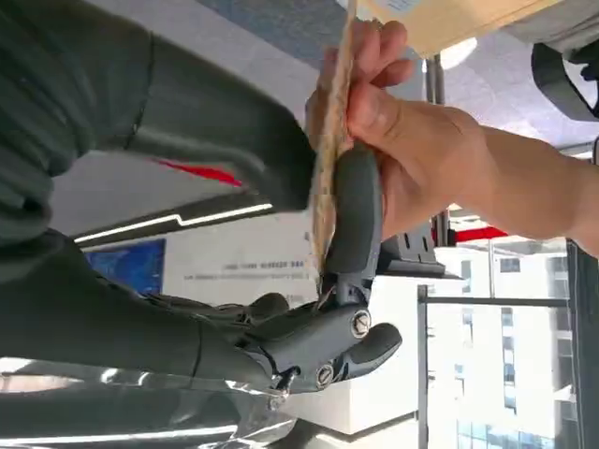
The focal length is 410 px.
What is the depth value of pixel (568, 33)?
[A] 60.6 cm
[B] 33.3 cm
[A]
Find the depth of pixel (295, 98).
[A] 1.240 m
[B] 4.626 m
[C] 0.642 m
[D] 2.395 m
[D]
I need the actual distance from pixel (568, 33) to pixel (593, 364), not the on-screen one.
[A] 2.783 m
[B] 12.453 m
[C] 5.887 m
[A]
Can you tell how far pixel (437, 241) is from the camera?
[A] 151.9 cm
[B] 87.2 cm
[A]
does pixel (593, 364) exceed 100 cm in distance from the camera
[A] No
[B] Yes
[B]
